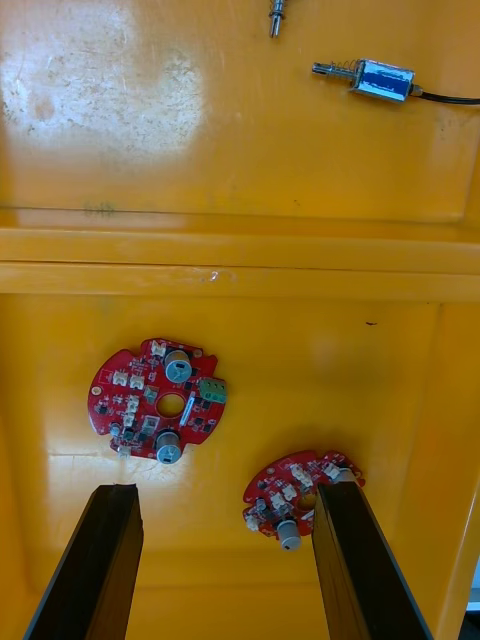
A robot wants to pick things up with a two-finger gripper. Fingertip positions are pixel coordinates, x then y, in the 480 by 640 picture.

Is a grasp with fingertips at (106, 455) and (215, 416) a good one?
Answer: Yes

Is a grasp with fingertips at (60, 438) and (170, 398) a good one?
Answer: No

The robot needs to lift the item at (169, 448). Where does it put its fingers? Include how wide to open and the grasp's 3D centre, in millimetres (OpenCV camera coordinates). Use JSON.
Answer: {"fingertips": [[79, 386], [190, 444]], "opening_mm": 87, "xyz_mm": [-65, 74, 272]}

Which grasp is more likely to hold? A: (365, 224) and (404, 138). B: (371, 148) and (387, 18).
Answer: B

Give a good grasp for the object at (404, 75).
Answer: [[347, 116], [366, 43]]

